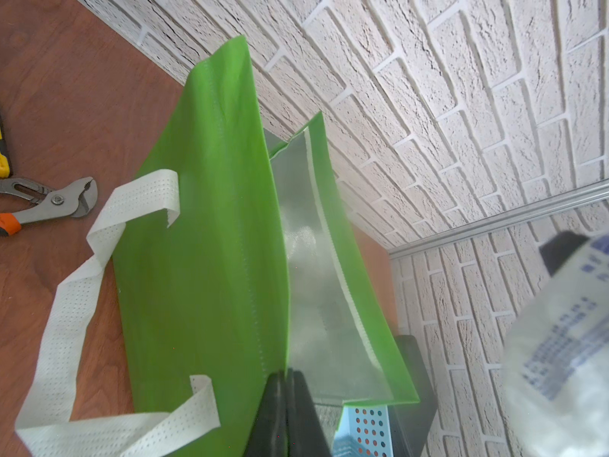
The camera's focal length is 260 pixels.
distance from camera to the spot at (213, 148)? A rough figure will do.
6in.
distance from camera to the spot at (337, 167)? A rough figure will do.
27in.
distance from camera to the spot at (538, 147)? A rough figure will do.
24in.
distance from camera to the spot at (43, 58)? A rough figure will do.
12in.
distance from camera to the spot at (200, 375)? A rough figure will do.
6in.
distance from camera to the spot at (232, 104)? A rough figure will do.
6in.
